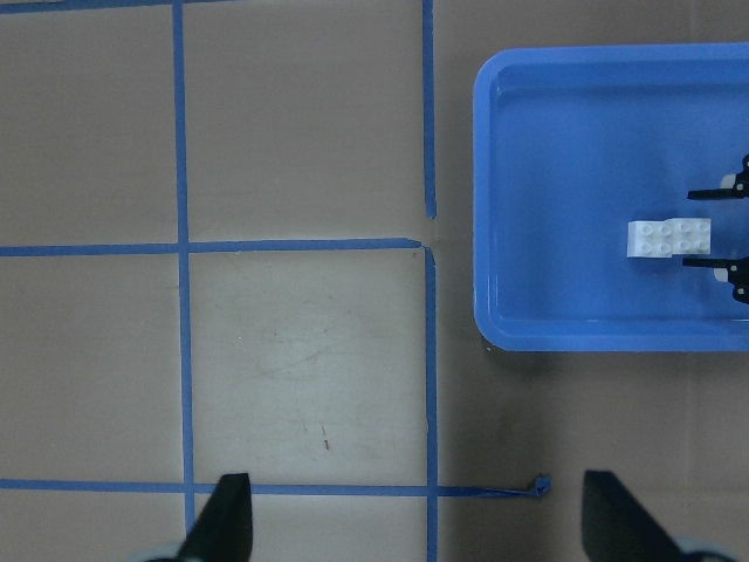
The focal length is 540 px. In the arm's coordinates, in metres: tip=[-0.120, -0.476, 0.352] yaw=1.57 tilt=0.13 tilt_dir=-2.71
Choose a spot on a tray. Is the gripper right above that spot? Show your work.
Tray: at (597, 137)
Where the gripper would land: (415, 345)
Gap right in the picture ≈ 0.173 m
Gap up in the picture ≈ 0.191 m
Picture right, in the arm's axes = (cos(yaw), sin(yaw)) = (cos(1.57), sin(1.57)) = (0.001, 1.000)
Picture up, in the arm's axes = (-sin(yaw), cos(yaw)) = (-1.000, 0.001)
Move = gap right × picture right + gap up × picture up = 0.173 × (0.001, 1.000) + 0.191 × (-1.000, 0.001) = (-0.191, 0.173) m
Goal = tip + move = (-0.120, -0.476) + (-0.191, 0.173) = (-0.311, -0.303) m
Distance to move = √((-0.191)² + 0.173²) = 0.258 m
Lined up (within 0.02 m)? 0.258 ≥ 0.02, so no
